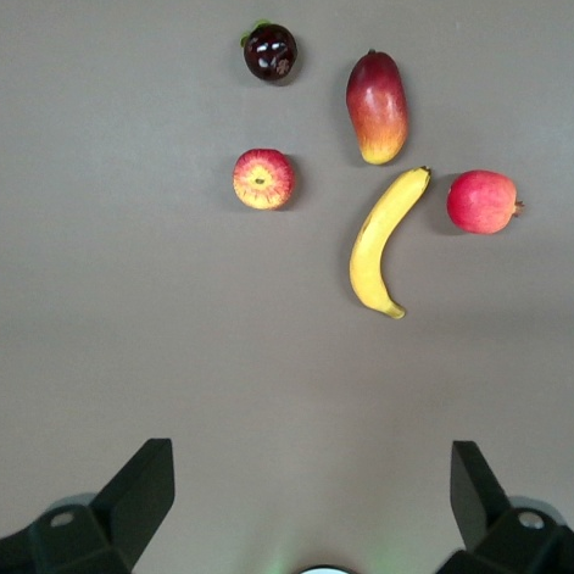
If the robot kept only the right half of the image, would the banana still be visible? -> Yes.
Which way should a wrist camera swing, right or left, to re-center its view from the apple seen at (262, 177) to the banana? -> Right.
